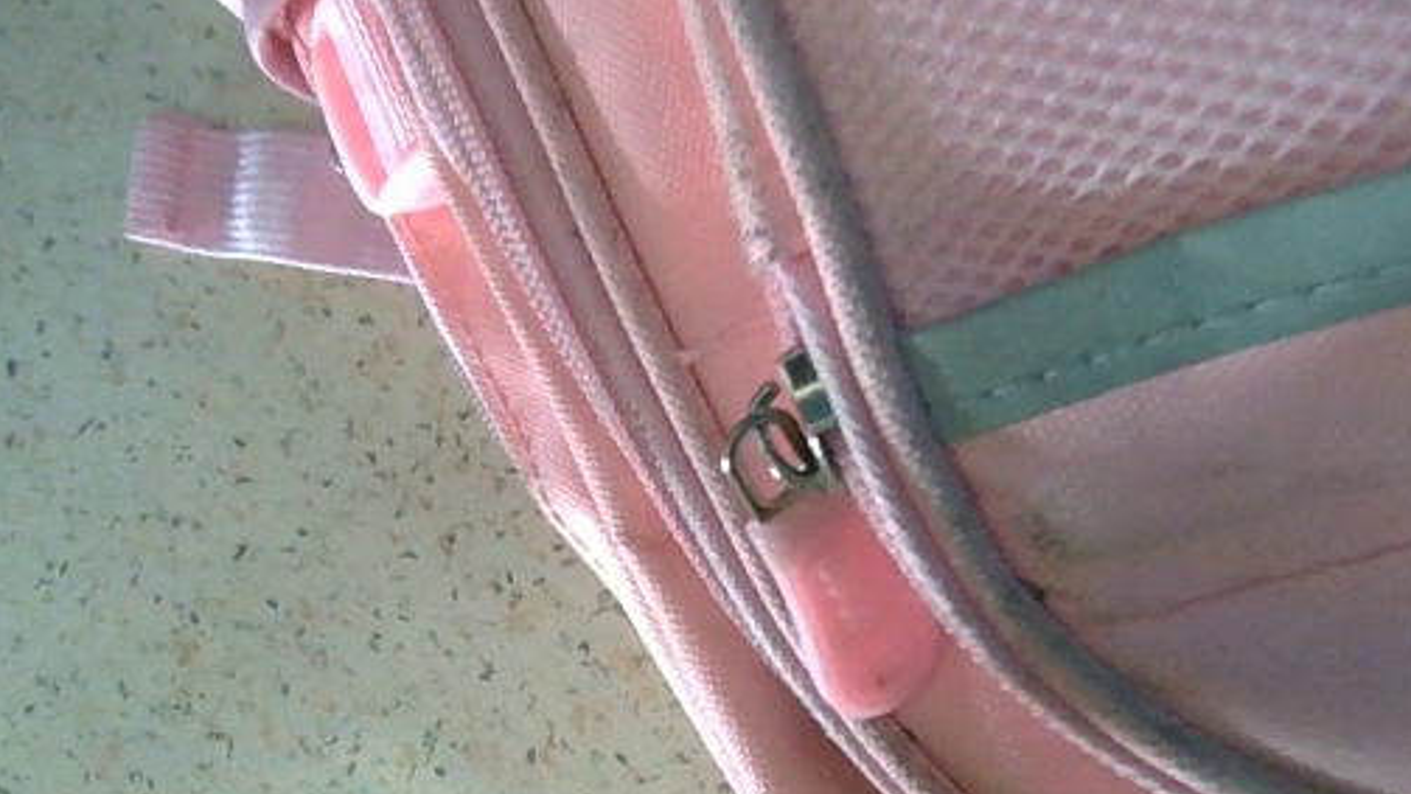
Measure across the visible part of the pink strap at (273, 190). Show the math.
True span ≈ 2.6 cm
Endpoints: (264, 263), (282, 132)
Span in the image = √((282 - 264)² + (263 - 132)²) = 132 px
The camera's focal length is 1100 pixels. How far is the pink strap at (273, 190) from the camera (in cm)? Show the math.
Distance = focal length · true span / span in the image = 1100 · 2.6 / 132 = 21.7 cm
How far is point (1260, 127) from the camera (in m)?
0.075
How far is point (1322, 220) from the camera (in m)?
0.075
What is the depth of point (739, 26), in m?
0.087
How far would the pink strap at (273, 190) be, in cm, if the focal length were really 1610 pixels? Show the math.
Distance = focal length · true span / span in the image = 1610 · 2.6 / 132 = 31.7 cm
